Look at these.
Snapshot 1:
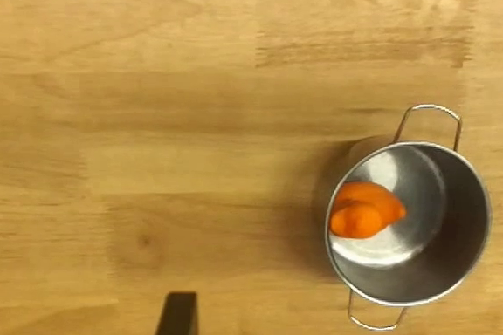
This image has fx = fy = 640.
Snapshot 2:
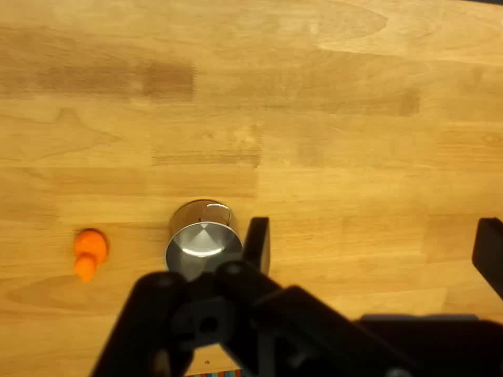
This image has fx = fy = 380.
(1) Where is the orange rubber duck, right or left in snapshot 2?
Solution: Left.
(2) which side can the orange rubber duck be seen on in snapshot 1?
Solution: Right.
